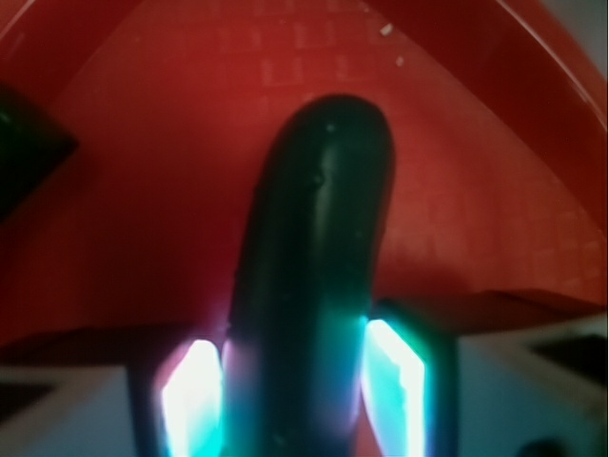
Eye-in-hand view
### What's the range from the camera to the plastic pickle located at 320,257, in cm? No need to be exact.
I'd estimate 5 cm.

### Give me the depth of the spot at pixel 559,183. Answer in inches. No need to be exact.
It's about 3 in away.

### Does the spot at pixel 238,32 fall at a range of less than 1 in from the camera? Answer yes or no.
No

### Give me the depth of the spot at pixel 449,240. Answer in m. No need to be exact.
The spot at pixel 449,240 sits about 0.06 m away.

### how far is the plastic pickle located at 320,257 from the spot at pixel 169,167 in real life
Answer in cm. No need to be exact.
About 3 cm apart.

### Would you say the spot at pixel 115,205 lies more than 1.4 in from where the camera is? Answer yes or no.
Yes

